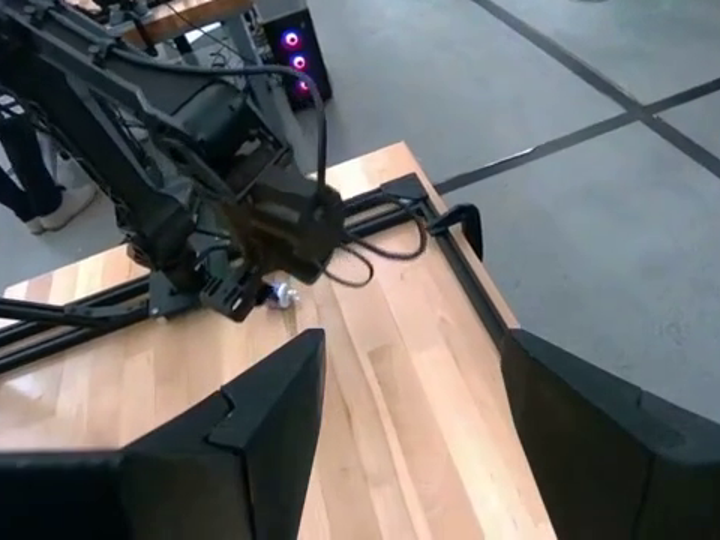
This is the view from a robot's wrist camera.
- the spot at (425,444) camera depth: 0.52 meters
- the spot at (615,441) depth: 0.06 meters
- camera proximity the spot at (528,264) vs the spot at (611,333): The spot at (611,333)
